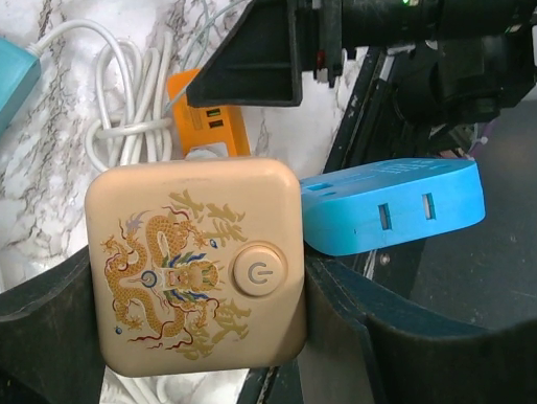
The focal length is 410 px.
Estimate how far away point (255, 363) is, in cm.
10.8
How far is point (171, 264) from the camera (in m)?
0.103
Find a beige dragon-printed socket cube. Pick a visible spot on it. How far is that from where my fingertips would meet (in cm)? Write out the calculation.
Where the fingertips would meet: pixel (209, 243), depth ≈ 14.9 cm
Beige dragon-printed socket cube: pixel (195, 241), depth ≈ 10.3 cm
Forward = object depth - fingertip depth = 10.3 - 14.9 = -4.6 cm
Right of the fingertips ≈ -0.2 cm
Down from the fingertips ≈ -0.6 cm
Total distance = sqrt(forward^2 + right^2 + down^2) = sqrt((-4.6)^2 + (-0.2)^2 + (-0.6)^2) = 4.6 cm
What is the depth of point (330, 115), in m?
0.450
